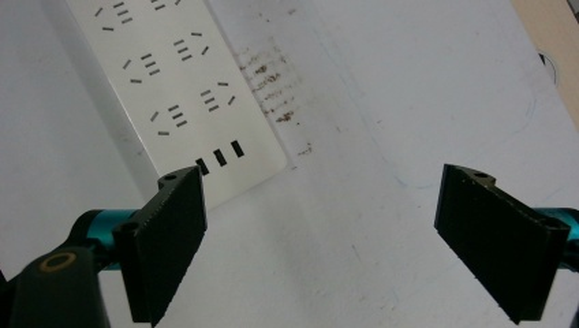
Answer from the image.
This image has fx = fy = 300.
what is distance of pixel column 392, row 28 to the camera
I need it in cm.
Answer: I'd estimate 27.5 cm.
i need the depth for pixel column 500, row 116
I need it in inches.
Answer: Close to 11.2 in.
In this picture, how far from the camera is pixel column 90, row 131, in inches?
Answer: Close to 8.9 in.
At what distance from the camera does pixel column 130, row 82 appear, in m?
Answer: Depth: 0.208 m.
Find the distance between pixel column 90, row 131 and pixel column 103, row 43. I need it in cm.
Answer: It's about 6.7 cm.
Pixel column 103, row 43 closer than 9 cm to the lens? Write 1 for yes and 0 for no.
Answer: 0
